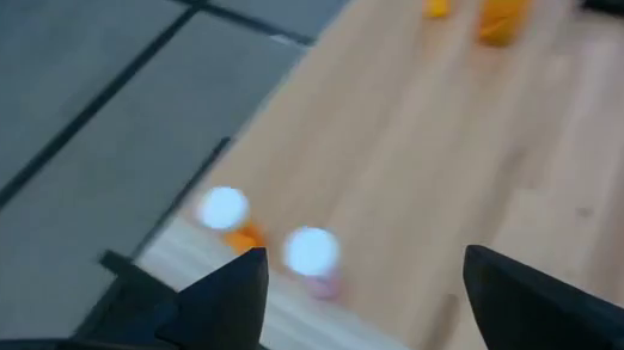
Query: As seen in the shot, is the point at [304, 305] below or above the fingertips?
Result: In the shot, the point at [304, 305] is below the fingertips.
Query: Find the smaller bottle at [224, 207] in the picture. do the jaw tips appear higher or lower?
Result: The jaw tips are lower in the picture.
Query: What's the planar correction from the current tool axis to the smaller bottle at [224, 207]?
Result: Move 0.070 m left and 0.024 m down.
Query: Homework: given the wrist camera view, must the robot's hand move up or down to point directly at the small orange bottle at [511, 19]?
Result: The gripper should go up.
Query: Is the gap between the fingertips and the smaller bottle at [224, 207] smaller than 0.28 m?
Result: Yes
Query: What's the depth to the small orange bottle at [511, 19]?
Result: 0.317 m.
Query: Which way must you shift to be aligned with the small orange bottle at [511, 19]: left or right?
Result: It's right for the small orange bottle at [511, 19].
